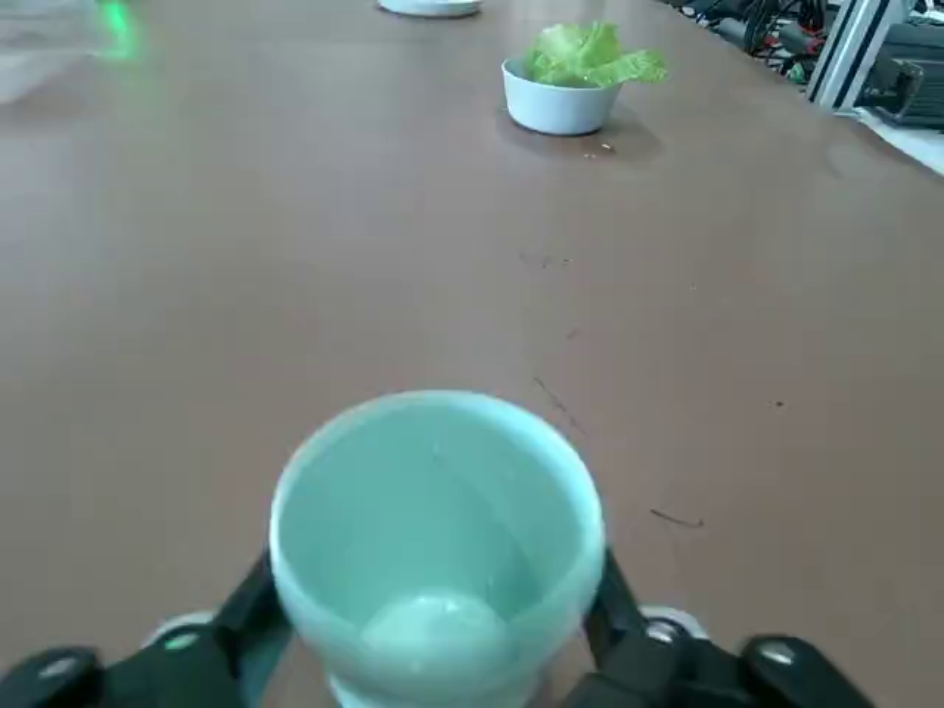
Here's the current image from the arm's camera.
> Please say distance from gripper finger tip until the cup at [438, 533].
About 7 mm from the cup at [438, 533].
